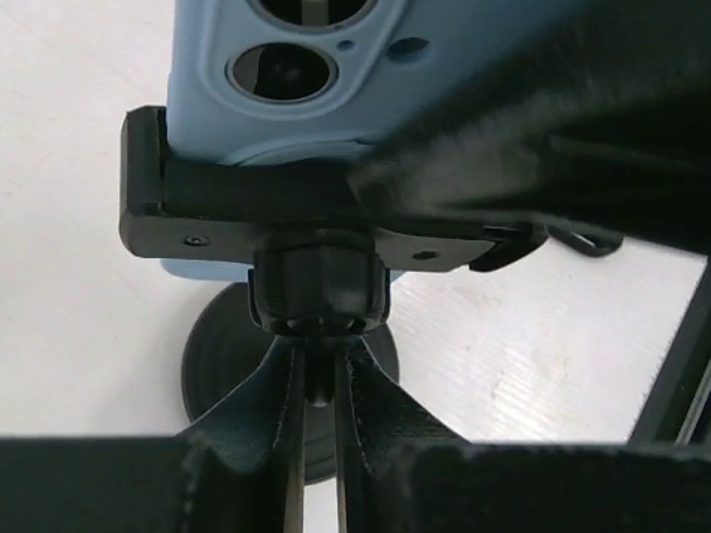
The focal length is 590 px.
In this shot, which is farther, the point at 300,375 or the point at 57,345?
the point at 57,345

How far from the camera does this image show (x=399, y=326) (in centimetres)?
32.8

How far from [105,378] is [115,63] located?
0.183 m

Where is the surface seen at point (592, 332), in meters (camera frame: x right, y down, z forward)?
(0.138, 0.038, 0.349)

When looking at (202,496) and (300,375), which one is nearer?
(202,496)

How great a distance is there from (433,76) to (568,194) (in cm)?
2.6

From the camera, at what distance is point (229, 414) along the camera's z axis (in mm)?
86

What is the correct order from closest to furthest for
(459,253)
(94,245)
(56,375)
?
(459,253), (56,375), (94,245)

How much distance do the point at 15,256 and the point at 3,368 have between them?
0.192 feet

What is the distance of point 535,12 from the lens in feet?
0.245

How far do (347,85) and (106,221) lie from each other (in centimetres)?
26.4

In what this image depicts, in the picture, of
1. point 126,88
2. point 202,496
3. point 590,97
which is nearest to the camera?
point 202,496

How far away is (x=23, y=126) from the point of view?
0.319 meters

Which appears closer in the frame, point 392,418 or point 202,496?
point 202,496

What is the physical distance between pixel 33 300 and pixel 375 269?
0.800 feet

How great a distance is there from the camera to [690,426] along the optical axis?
0.344m

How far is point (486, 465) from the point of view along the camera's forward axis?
0.034m

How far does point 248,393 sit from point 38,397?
24.1 centimetres

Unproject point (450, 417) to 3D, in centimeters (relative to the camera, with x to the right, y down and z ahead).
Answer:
(5.1, 8.2, 32.0)

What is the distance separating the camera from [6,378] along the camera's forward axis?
0.932 feet

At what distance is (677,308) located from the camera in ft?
1.191

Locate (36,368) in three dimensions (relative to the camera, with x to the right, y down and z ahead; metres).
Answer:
(-0.162, 0.051, 0.288)

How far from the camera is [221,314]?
0.994ft
